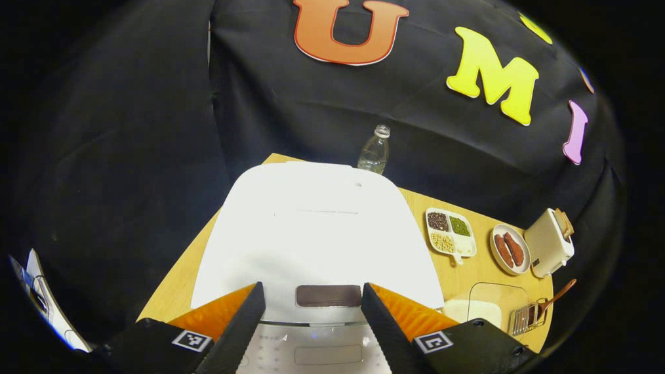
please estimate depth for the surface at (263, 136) about 0.617m
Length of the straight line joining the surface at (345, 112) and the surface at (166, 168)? about 0.534m
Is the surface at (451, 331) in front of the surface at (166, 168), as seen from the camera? yes
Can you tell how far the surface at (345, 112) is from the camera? about 0.527m
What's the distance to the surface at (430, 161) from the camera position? about 0.572m
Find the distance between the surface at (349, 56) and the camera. about 0.440m
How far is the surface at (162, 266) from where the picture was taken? about 0.500m
